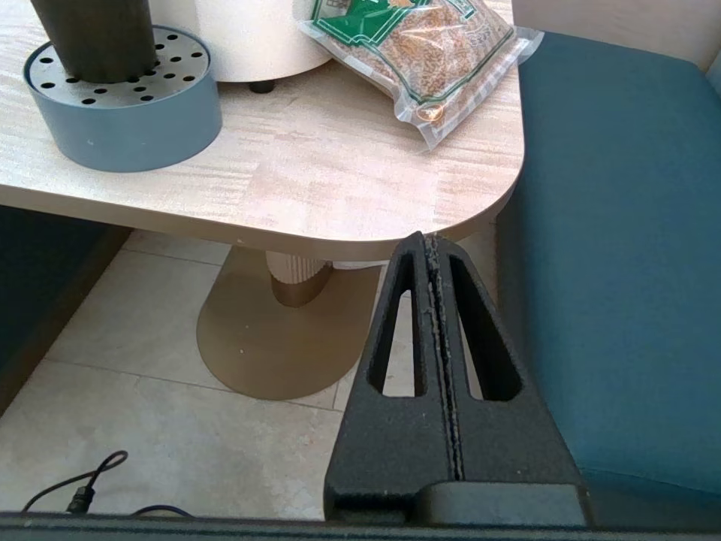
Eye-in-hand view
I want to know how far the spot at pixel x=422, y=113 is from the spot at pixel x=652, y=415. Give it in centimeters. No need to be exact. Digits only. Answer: 48
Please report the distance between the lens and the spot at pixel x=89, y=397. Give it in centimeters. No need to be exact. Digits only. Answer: 99
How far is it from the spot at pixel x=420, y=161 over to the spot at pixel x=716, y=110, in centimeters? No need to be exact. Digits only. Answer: 104
